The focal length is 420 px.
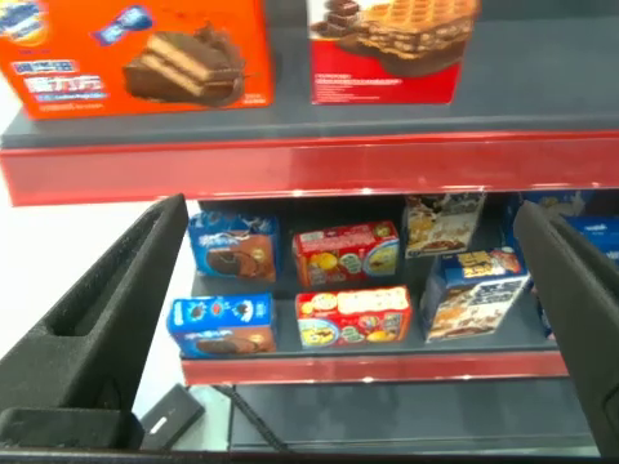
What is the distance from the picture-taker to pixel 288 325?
616 millimetres

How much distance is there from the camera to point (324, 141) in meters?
0.268

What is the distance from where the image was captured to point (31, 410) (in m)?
0.065

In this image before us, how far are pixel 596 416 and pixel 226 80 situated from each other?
25.2 centimetres

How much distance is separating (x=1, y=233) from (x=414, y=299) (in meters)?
1.285

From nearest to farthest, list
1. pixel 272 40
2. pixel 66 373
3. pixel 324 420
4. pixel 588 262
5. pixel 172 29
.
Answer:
pixel 66 373 → pixel 588 262 → pixel 172 29 → pixel 272 40 → pixel 324 420

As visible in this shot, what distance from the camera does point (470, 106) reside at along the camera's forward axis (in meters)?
0.279

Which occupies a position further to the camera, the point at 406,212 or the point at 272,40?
the point at 406,212

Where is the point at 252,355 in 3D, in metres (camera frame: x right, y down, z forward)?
(-0.077, 0.169, 0.585)

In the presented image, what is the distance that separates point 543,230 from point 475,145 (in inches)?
6.84

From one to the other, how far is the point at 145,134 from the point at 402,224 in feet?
1.335

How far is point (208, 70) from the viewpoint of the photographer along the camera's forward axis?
263 millimetres

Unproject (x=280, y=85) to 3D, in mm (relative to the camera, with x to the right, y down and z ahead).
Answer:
(-19, -103, 299)

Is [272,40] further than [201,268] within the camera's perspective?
No

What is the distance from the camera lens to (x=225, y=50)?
253mm

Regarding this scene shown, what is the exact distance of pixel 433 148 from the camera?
0.884ft

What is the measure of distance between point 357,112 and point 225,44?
0.299ft

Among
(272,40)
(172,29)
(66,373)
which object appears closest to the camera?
(66,373)

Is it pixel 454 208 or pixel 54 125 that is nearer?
pixel 54 125

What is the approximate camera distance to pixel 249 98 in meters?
0.280

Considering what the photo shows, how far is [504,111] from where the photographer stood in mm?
274

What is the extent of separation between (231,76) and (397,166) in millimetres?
119

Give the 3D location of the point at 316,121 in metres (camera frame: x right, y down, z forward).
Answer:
(0.005, -0.070, 0.272)
